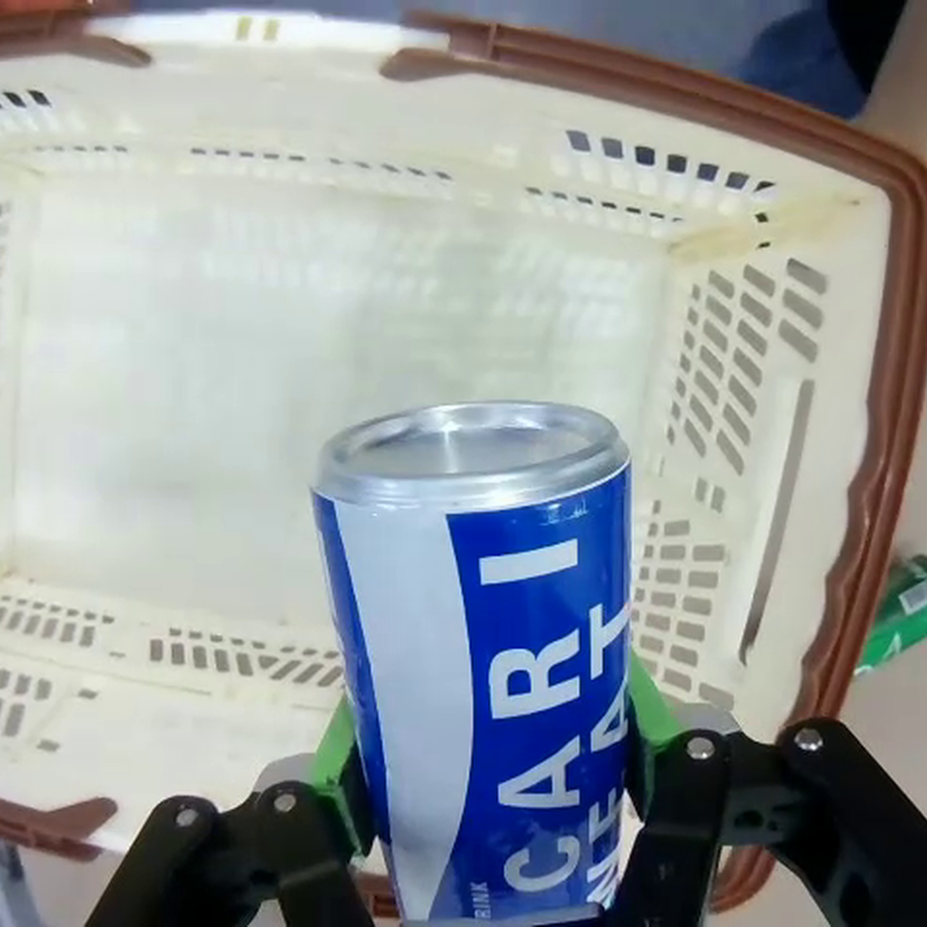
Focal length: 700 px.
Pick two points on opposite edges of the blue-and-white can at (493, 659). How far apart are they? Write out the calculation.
Physical span ≈ 4.5 cm
Edges: (344, 663), (628, 657)
Span in the image = √((628 - 344)² + (663 - 657)²) = 284 px
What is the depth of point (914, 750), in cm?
44.4
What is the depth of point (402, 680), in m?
0.099
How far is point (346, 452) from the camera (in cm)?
10.3
